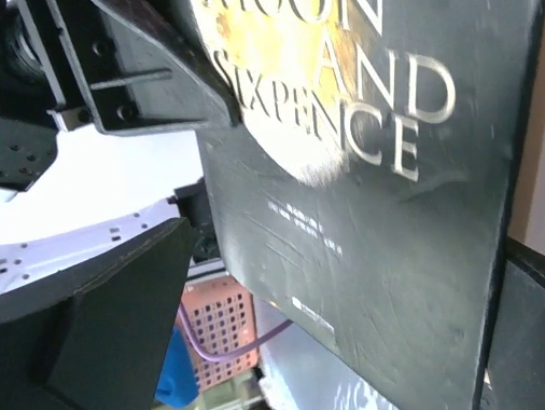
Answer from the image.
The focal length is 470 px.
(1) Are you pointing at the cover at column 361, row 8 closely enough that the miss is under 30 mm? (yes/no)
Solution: No
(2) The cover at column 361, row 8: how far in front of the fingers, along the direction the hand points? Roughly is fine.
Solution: About 2 cm
